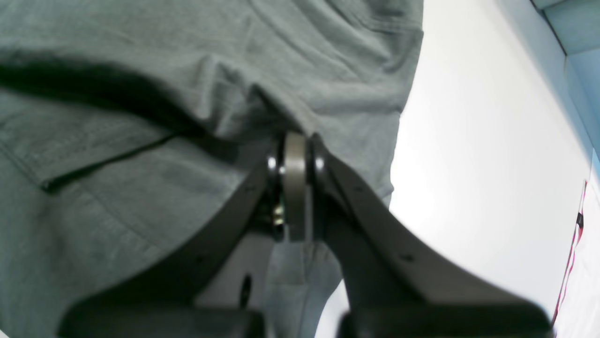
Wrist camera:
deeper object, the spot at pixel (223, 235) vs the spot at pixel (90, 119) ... spot at pixel (90, 119)
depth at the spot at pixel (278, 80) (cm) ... 17.9
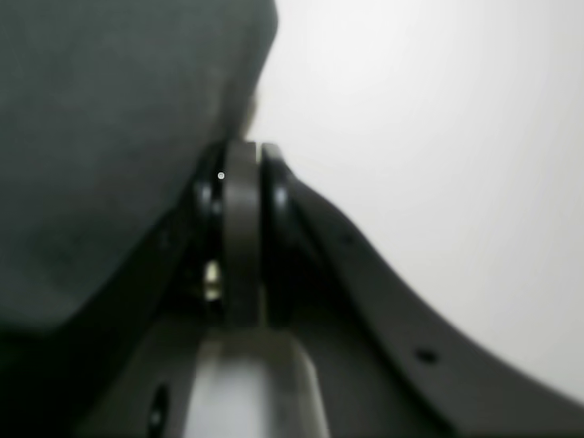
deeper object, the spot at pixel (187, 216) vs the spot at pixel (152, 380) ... spot at pixel (187, 216)
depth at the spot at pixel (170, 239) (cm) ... 8.3
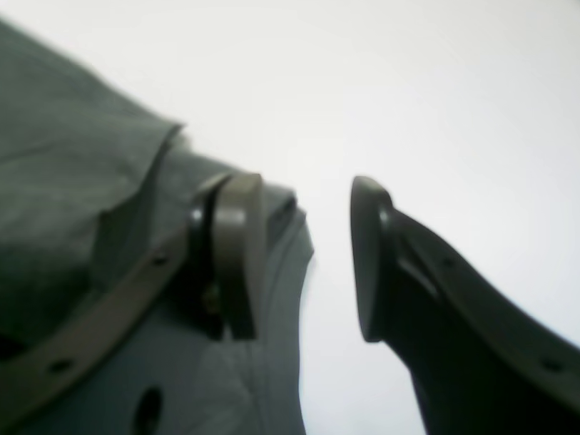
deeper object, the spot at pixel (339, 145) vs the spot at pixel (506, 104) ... spot at pixel (506, 104)
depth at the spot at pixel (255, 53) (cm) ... 26.6
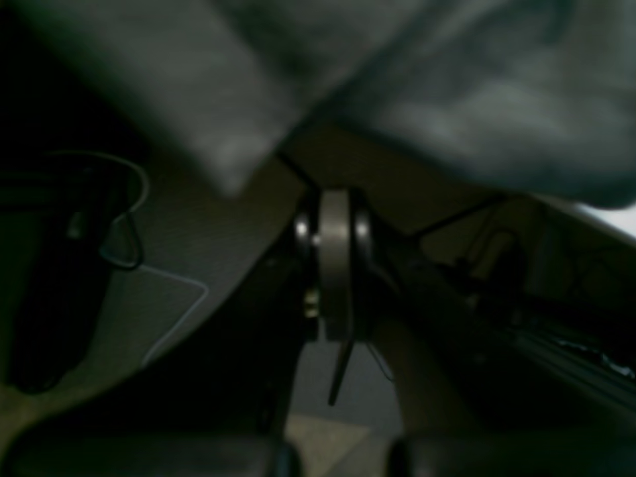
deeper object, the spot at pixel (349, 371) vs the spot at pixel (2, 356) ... spot at pixel (349, 371)
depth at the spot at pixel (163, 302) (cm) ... 82.1
